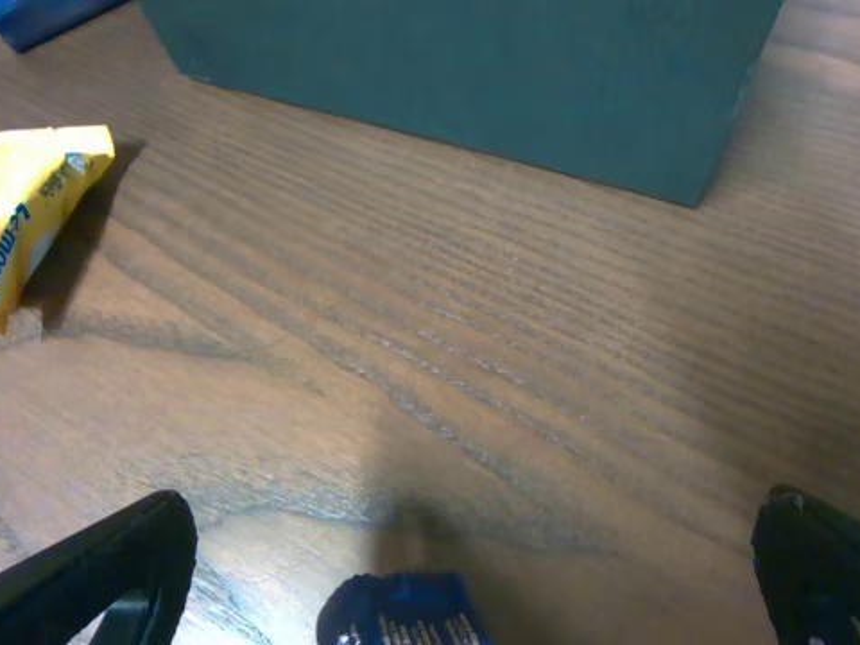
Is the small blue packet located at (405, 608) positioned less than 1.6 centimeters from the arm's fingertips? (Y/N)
N
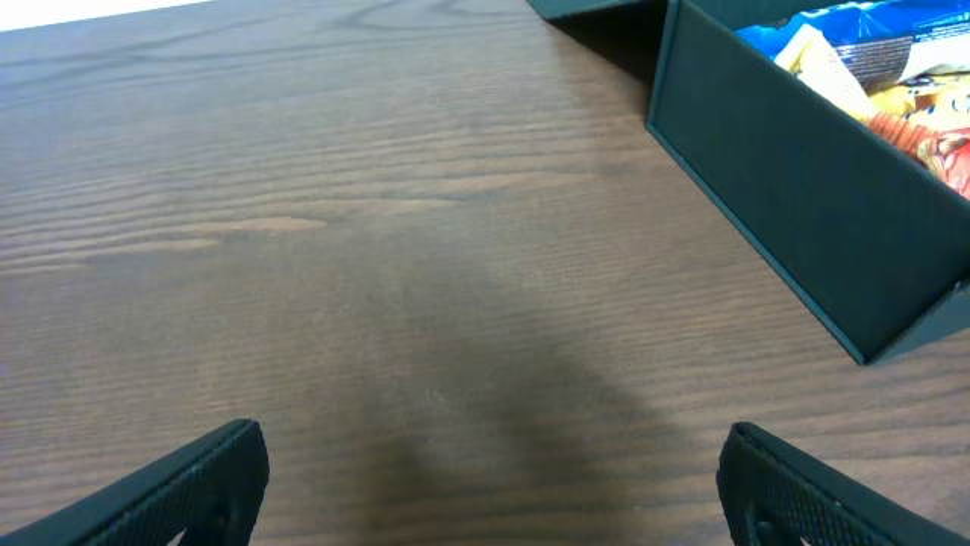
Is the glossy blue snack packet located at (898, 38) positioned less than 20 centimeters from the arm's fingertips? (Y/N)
N
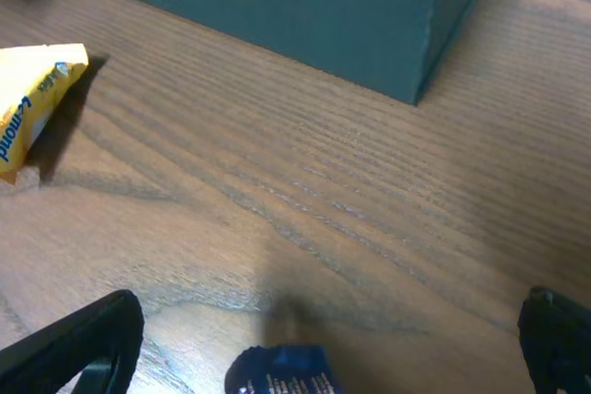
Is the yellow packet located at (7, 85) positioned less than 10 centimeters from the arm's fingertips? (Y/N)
N
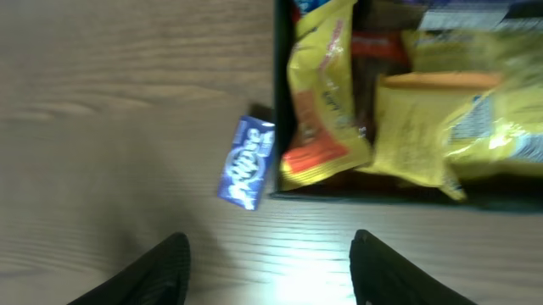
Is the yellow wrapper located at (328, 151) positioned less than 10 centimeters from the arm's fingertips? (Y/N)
Y
